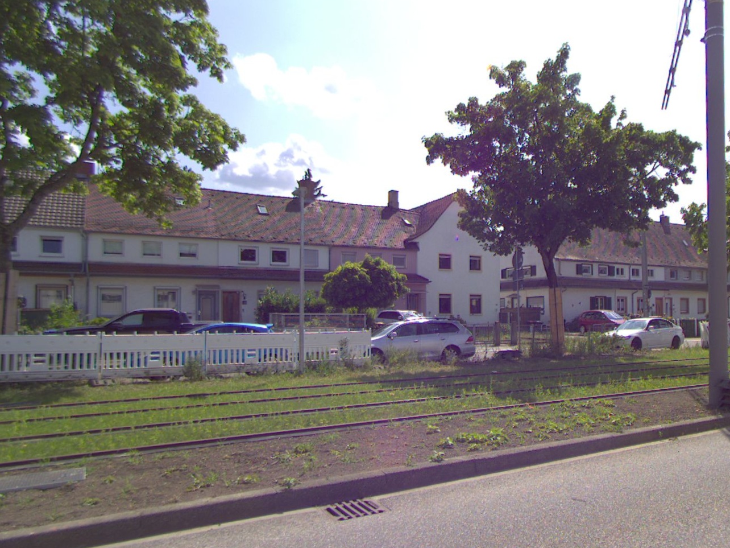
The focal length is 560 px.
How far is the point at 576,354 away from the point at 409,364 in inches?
244

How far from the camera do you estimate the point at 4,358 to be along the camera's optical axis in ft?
40.9

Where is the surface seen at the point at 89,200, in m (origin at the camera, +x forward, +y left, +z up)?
(31.88, 14.29, 3.66)

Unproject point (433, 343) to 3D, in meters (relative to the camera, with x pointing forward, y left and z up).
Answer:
(17.00, -2.12, -2.04)

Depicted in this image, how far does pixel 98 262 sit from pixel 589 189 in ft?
78.0

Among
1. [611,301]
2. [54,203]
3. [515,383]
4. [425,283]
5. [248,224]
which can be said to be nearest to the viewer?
[515,383]

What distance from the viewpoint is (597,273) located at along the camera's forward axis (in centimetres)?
4413

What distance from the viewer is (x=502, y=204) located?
21026 millimetres

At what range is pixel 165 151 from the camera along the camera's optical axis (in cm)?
1699

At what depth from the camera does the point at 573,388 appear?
984 cm

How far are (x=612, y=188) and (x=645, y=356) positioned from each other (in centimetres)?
521

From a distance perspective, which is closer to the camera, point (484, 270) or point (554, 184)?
point (554, 184)

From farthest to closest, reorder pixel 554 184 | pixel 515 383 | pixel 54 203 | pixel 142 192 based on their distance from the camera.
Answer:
pixel 54 203
pixel 554 184
pixel 142 192
pixel 515 383

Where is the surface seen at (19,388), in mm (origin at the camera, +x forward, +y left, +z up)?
(11424, 6418, -2085)

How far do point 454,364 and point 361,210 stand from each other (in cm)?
2545

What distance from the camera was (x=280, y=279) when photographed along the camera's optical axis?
110 ft

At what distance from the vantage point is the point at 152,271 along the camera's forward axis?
30477mm

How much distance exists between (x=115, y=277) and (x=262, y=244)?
7551mm

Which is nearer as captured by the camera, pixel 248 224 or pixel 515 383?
pixel 515 383

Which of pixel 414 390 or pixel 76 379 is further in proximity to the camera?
pixel 76 379

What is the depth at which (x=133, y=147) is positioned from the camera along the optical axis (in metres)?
16.8

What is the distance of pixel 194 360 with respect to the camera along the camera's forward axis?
1359 cm

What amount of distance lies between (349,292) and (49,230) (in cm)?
1526
